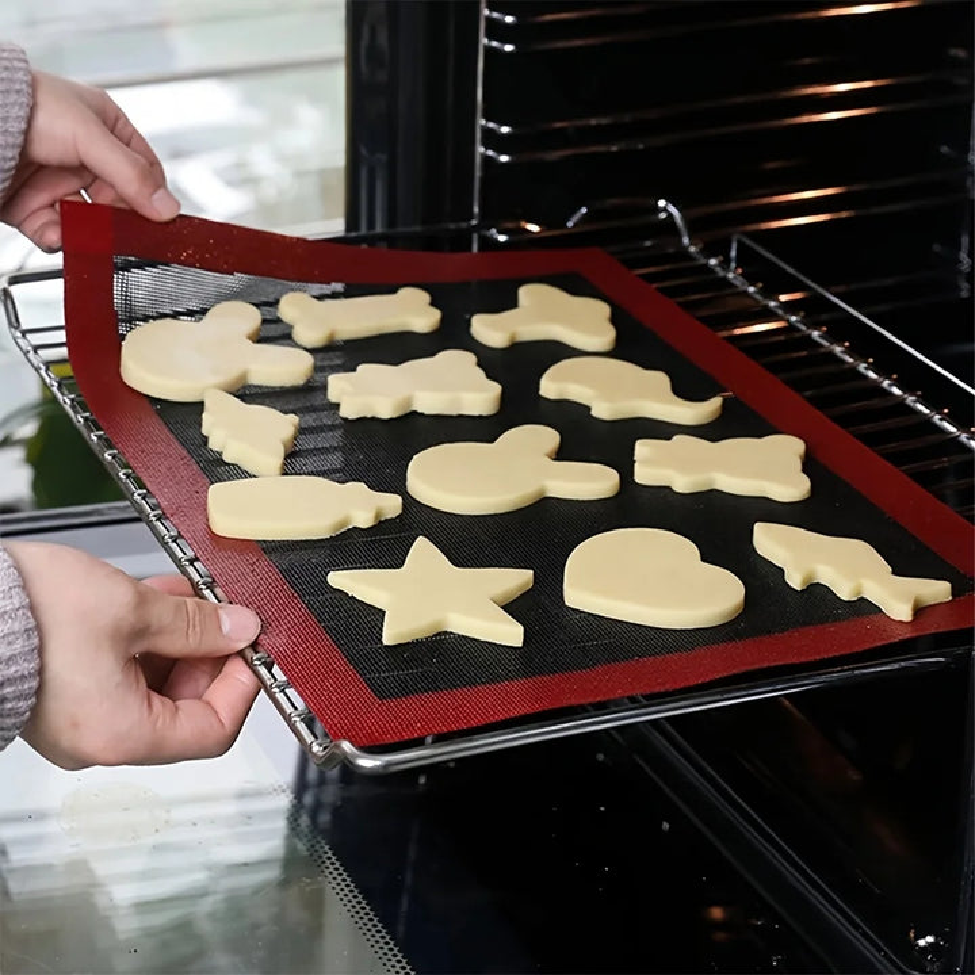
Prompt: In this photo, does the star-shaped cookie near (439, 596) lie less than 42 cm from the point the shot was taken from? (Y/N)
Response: N.

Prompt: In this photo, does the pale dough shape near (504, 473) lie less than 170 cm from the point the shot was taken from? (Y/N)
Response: Y.

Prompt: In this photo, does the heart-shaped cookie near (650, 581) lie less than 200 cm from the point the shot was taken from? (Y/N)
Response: Y.

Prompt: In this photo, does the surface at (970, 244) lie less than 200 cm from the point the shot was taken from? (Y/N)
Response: Y.

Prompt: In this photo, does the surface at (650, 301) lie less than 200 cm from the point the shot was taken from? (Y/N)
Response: Y.

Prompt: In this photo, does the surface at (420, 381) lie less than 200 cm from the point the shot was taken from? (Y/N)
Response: Y.

